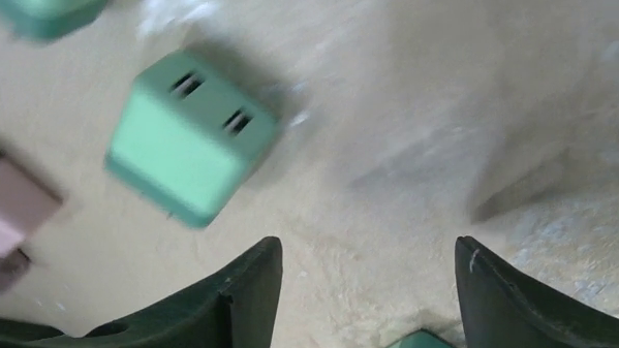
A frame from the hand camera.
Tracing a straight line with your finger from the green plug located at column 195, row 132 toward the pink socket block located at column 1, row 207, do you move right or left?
left
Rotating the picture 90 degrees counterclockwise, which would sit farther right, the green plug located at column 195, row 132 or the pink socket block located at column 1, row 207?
the pink socket block
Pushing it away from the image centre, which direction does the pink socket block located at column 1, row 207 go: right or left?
left
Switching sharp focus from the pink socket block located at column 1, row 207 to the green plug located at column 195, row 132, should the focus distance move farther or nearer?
nearer
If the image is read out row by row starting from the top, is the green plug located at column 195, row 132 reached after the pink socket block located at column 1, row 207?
no
